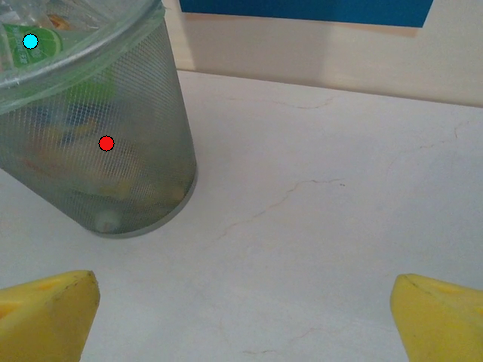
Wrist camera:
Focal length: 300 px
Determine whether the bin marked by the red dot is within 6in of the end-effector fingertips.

no

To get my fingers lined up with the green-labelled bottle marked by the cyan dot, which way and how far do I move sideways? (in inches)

Roughly 6.4in left for the green-labelled bottle marked by the cyan dot.

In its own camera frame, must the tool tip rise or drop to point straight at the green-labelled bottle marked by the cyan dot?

Direction: up.

